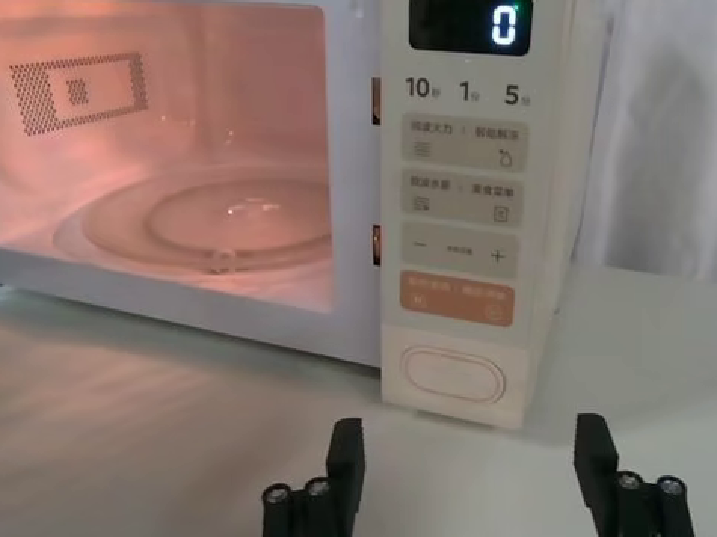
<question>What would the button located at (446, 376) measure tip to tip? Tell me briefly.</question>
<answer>Taking its longest dimension, the button located at (446, 376) measures about 5.6 centimetres.</answer>
